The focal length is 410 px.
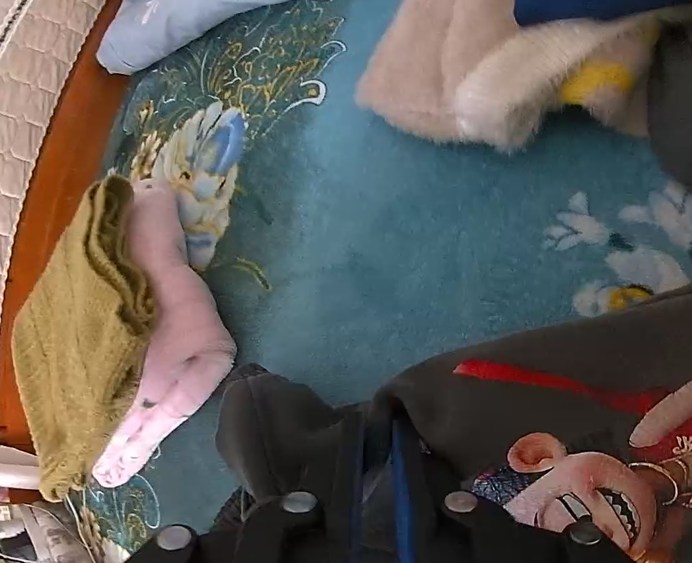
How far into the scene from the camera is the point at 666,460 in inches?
3.47

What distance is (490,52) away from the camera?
6.36 inches

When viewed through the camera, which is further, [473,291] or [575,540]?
[473,291]

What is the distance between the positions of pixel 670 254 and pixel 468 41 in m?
0.140

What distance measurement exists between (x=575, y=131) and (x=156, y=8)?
529 millimetres

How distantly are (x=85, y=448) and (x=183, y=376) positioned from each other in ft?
0.370

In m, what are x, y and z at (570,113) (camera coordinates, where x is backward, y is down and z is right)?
(-0.176, -0.090, 0.115)

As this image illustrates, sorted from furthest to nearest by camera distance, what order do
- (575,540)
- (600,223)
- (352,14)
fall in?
(352,14)
(600,223)
(575,540)

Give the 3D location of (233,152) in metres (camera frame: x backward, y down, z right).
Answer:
(-0.346, -0.117, -0.102)

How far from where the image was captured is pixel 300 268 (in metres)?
0.268

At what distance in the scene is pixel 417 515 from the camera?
0.068m

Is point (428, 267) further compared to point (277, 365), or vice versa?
point (277, 365)

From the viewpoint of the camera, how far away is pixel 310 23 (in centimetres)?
32.1

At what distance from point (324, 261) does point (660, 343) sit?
0.196 metres

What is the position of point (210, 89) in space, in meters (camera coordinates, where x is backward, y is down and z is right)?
(-0.406, -0.219, -0.155)

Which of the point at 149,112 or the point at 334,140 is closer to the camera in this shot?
the point at 334,140

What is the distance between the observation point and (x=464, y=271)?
20.1cm

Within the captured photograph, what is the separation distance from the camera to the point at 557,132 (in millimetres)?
180

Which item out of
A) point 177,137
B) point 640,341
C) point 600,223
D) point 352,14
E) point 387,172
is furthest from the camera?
point 177,137

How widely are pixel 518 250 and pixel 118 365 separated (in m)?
0.246

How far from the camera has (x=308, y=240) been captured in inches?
10.58

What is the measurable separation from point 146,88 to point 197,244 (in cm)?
37.0

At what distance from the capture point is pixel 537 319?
17.4cm
